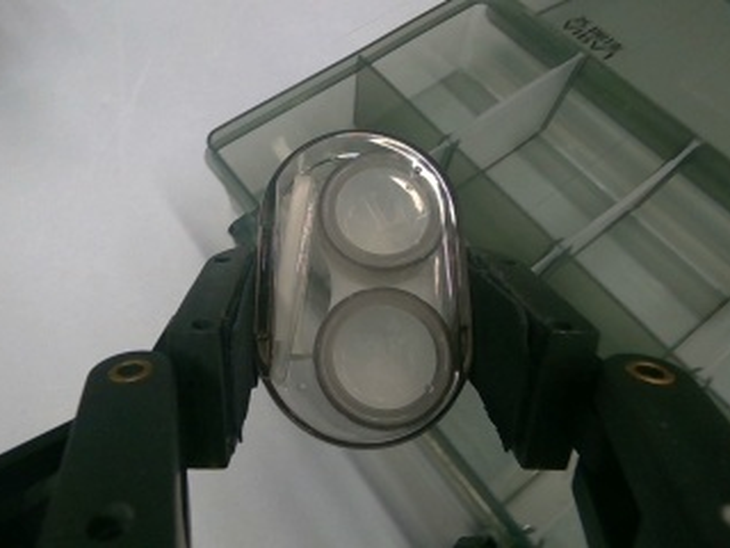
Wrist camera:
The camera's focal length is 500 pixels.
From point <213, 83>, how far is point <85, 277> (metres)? 0.104 metres.
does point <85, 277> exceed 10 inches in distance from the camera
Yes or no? No.
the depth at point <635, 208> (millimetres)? 199 millimetres.
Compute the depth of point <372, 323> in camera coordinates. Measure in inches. 3.2 inches.
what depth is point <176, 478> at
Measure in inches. 1.9 inches.
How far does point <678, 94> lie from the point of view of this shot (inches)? 9.0 inches.
